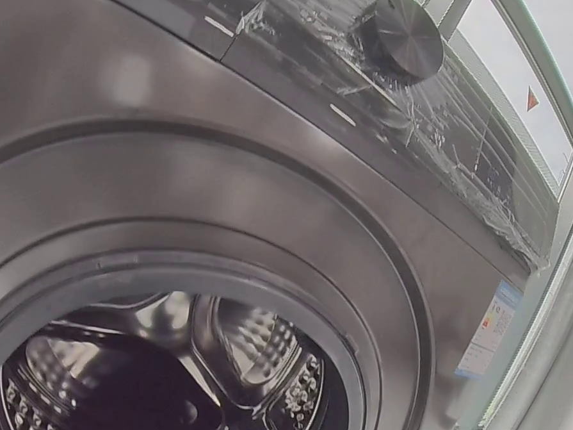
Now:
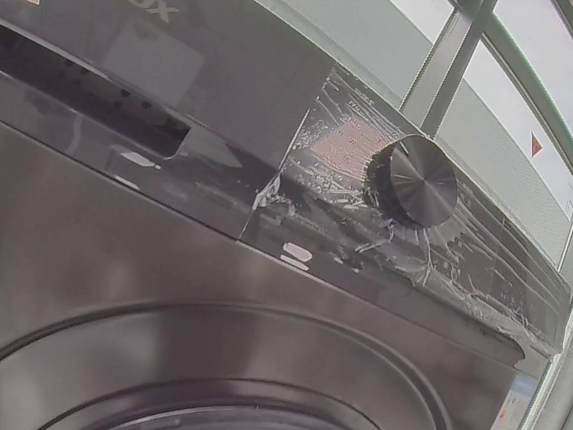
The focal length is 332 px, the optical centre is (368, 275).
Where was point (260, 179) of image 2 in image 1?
[246, 5]
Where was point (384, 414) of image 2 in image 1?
[362, 292]
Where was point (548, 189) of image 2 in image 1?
[542, 146]
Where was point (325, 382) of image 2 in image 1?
[300, 240]
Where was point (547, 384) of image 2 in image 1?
[530, 339]
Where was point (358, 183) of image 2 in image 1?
[343, 26]
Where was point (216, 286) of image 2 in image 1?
[192, 108]
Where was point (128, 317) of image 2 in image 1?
[98, 134]
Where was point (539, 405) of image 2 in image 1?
[520, 361]
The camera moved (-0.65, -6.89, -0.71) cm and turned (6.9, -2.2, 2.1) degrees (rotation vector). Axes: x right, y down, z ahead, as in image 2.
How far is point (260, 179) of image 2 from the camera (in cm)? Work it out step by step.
Match in image 1: (246, 5)
Lens distortion: too large to triangulate
Depth: about 15.8 cm
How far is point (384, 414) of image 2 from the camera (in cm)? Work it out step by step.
Match in image 1: (362, 292)
Lens distortion: too large to triangulate
Depth: about 25.4 cm
